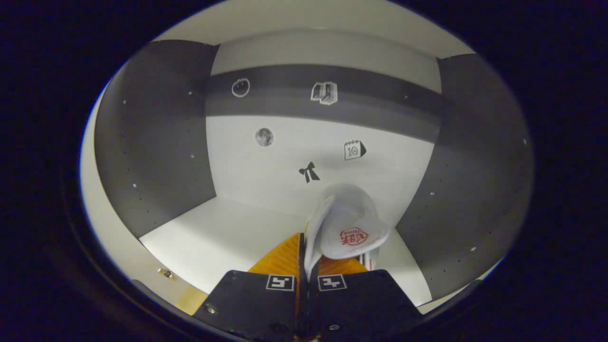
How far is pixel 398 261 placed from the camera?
0.649 ft

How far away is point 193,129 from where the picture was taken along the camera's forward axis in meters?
0.244

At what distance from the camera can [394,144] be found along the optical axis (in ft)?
0.768

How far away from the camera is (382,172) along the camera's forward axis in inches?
10.31

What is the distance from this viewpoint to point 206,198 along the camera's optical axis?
33.1 centimetres

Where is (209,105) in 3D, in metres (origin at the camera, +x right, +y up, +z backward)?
(-0.216, 0.176, -0.254)

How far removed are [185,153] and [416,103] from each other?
0.460 m

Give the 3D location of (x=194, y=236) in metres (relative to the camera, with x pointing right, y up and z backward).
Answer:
(-0.205, -0.129, -0.203)

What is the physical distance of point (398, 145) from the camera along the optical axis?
0.765ft

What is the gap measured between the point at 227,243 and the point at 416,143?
396 millimetres

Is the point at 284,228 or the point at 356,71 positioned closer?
the point at 356,71

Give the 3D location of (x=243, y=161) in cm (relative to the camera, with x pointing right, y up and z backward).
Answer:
(-13.3, 3.3, -30.4)

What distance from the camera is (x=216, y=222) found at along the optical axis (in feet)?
0.881

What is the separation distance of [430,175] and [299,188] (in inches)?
10.63

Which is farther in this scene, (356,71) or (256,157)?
(256,157)

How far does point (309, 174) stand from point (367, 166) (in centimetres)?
11.2

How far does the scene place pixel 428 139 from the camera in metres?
0.212

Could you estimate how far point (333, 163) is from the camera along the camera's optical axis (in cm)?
27.3

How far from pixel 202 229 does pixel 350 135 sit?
343mm

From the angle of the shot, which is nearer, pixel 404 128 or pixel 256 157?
pixel 404 128

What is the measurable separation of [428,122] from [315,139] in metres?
0.221
